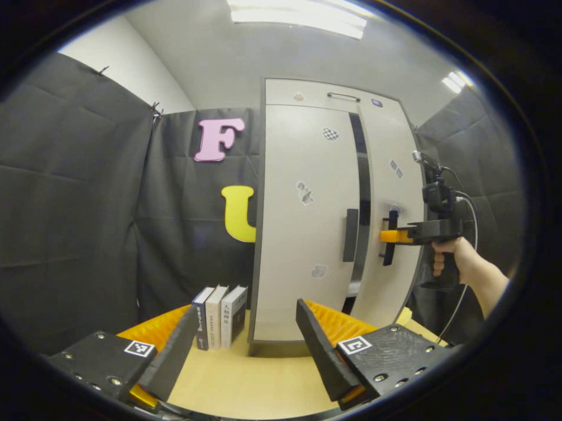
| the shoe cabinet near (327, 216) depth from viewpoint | 48.2 centimeters |
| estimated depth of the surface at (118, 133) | 64.4 centimeters |
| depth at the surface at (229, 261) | 93.2 centimeters |
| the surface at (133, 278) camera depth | 69.7 centimeters |
